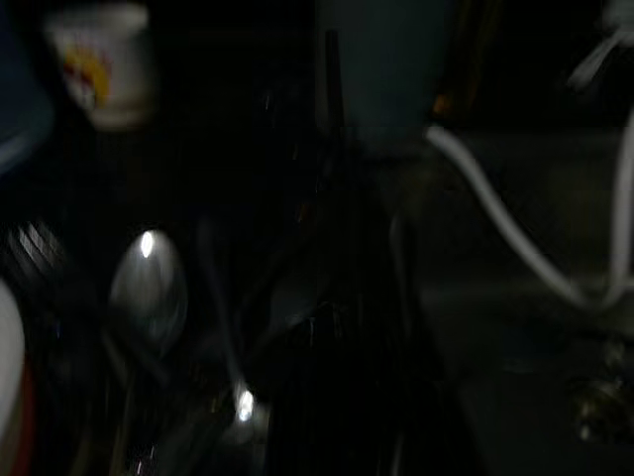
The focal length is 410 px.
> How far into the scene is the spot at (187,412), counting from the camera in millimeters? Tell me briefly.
167 mm or so.
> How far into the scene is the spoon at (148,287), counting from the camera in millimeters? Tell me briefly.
206 mm or so.
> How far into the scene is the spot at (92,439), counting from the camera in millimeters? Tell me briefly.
160 mm or so.
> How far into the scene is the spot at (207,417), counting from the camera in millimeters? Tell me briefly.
165 mm or so.
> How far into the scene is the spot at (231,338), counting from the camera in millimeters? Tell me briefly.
193 mm or so.
